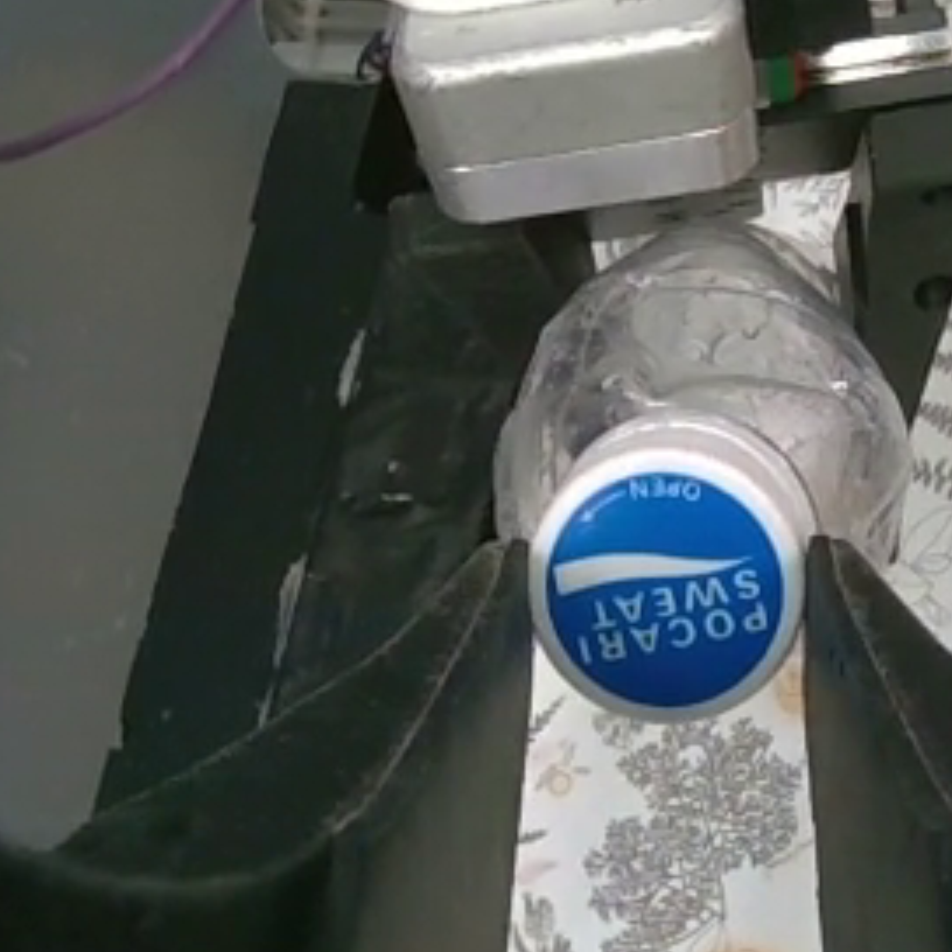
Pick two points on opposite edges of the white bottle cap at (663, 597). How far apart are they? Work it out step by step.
True size ≈ 3.2 cm
Opposite edges: (644, 715), (693, 414)
Apparent size = √((693 − 644)² + (715 − 414)²) = 305 px
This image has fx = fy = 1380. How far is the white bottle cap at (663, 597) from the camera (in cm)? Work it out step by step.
Depth = focal length × true size / apparent size = 1380 × 3.2 / 305 = 14.5 cm
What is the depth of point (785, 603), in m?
0.12
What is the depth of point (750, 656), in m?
0.14
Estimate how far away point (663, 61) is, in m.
0.16
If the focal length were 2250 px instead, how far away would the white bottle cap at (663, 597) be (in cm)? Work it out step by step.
Depth = focal length × true size / apparent size = 2250 × 3.2 / 305 = 23.6 cm
